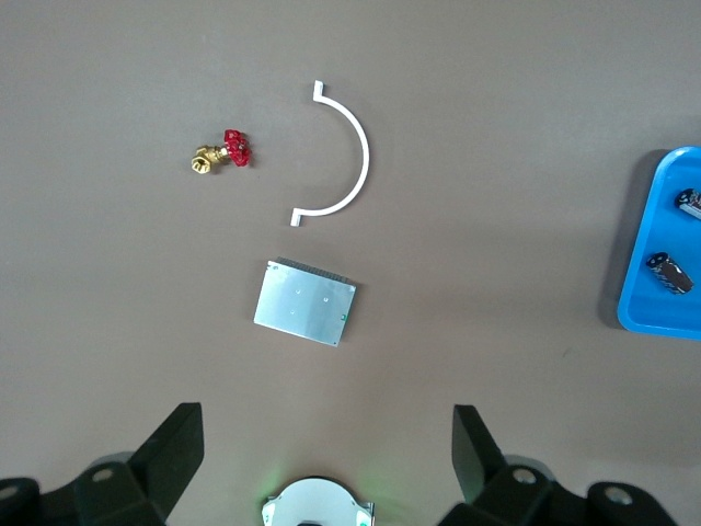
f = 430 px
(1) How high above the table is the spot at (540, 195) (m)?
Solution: 0.000 m
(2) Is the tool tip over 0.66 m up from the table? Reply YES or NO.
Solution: NO
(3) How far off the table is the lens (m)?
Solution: 0.619 m
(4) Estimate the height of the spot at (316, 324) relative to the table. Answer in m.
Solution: 0.038 m
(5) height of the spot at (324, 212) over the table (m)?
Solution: 0.021 m
